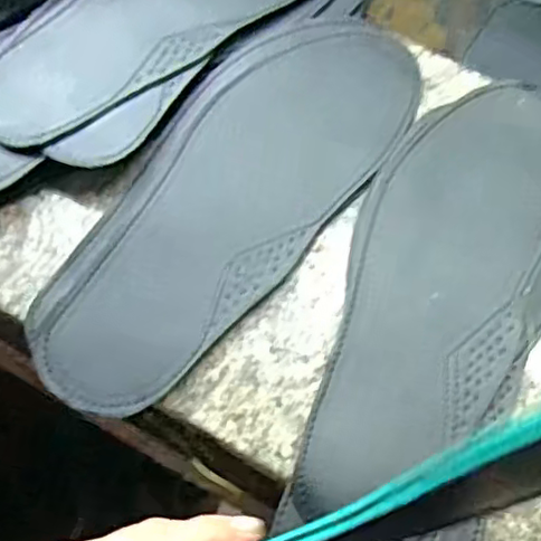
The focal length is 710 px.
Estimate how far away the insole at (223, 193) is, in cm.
38.9
